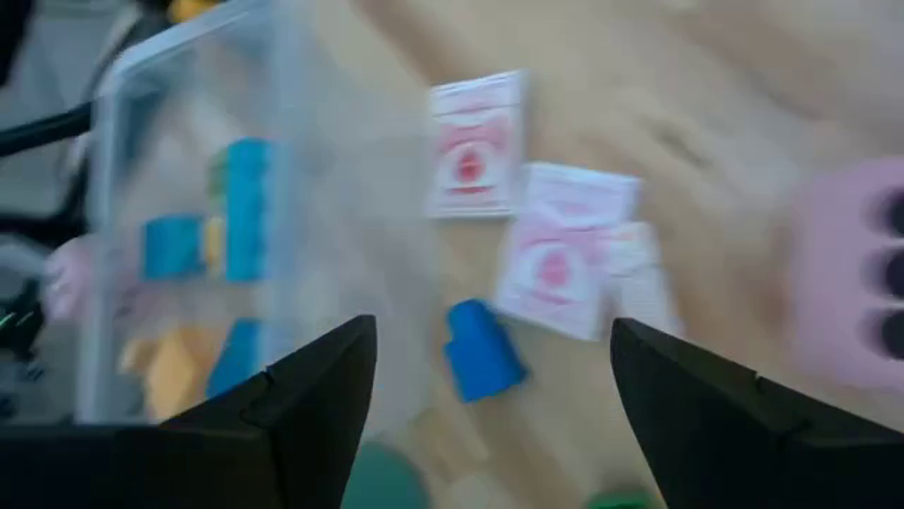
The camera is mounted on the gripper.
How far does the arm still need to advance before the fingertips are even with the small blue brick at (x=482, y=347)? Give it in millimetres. 144 millimetres
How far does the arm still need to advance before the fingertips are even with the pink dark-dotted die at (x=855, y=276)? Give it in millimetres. 44 millimetres
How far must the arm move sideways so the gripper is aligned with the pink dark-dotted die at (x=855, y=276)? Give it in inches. 4.9 inches right
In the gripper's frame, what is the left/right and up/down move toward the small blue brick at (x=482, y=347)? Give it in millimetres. 7 millimetres right, then 93 millimetres down
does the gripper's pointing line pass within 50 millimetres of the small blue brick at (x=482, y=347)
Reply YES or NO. NO
